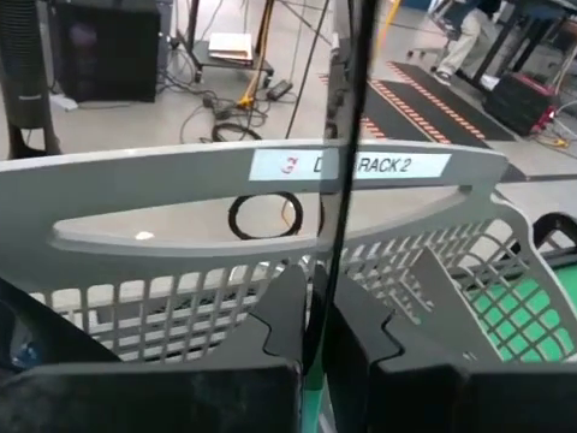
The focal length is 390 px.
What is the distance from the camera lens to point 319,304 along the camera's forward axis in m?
0.088

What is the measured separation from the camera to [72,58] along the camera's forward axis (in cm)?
177.0

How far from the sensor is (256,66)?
2.556m

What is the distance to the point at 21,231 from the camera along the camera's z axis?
11.5 cm

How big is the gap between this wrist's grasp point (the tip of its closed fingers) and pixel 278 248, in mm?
67

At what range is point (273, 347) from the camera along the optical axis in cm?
6.3

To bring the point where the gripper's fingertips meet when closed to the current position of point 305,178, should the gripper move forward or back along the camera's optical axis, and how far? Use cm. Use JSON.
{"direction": "forward", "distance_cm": 4.1}

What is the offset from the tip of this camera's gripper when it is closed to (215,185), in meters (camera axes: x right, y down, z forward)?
(-0.032, -0.031, 0.029)

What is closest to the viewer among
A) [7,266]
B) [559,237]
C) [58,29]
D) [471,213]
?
[7,266]

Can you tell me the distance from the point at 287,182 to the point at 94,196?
6.8cm

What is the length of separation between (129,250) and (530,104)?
3.853 m

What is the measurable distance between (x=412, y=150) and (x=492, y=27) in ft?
13.754

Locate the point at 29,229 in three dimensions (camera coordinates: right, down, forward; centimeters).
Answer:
(-7.9, 0.4, 11.6)

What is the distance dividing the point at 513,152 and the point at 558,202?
0.584 metres

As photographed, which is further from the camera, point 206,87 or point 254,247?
point 206,87

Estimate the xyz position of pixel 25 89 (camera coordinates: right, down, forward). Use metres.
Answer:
(-0.853, -0.412, 1.225)

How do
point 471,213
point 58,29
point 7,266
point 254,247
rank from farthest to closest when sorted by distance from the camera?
point 58,29 > point 471,213 > point 254,247 > point 7,266

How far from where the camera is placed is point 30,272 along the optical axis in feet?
0.409

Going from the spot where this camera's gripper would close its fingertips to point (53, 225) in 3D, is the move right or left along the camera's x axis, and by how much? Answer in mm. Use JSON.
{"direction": "left", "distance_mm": 80}

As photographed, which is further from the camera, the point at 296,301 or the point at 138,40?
the point at 138,40

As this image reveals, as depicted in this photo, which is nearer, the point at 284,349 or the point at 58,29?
the point at 284,349

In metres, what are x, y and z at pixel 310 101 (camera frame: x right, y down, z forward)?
(0.150, -0.785, 2.682)

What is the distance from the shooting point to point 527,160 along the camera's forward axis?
295.4 centimetres

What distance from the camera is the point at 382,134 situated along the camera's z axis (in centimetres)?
262.8

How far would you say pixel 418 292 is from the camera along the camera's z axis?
0.243 metres

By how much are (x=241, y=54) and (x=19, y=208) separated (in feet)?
8.658

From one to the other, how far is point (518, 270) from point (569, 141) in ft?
13.404
